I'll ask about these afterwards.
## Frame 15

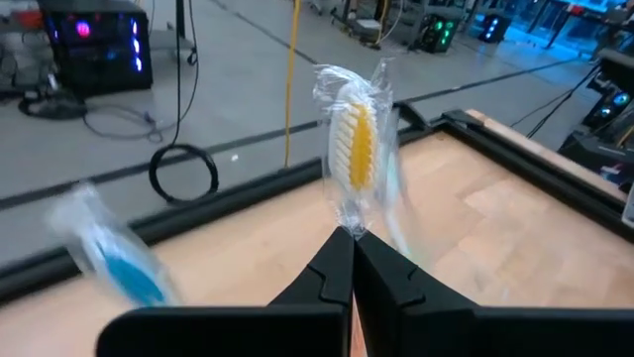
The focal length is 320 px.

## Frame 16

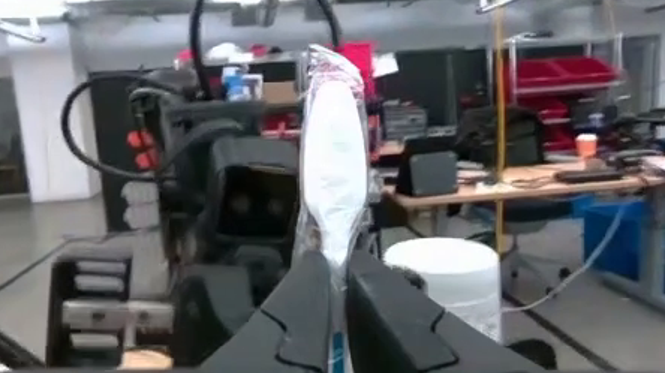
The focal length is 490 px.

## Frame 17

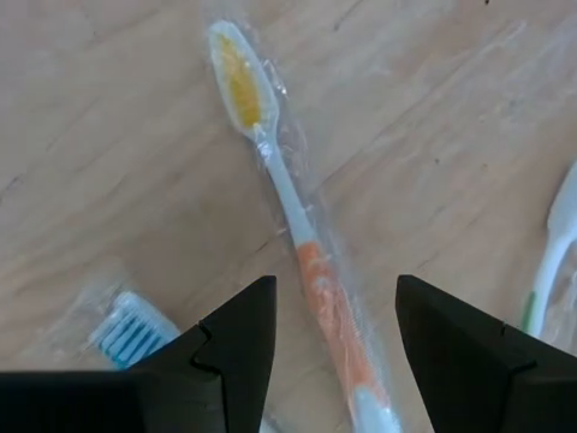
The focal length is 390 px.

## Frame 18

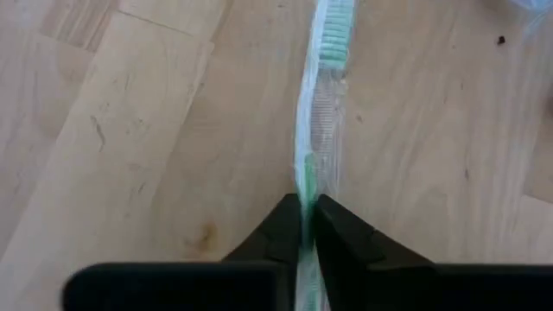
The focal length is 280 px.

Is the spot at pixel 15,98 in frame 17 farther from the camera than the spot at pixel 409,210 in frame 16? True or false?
False

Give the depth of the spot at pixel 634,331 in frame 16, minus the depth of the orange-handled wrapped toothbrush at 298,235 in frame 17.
7.9 feet

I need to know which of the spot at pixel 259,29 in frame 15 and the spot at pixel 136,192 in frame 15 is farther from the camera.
The spot at pixel 259,29 in frame 15

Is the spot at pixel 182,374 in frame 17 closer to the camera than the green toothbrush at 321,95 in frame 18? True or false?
True

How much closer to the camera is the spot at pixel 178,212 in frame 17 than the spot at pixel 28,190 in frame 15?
3.9 feet

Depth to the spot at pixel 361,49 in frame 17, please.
0.4 feet

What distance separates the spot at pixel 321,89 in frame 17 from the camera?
0.4 feet

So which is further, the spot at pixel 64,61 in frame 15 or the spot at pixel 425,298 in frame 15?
The spot at pixel 64,61 in frame 15

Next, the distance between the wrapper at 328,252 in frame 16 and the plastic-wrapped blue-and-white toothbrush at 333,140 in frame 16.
0.1 feet

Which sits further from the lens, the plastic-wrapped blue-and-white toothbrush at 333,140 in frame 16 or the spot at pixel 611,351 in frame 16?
The spot at pixel 611,351 in frame 16

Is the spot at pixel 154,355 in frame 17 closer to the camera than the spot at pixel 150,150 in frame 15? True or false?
True

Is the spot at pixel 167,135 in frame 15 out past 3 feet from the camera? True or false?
True

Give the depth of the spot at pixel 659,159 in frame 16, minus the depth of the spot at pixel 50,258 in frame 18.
8.4 feet

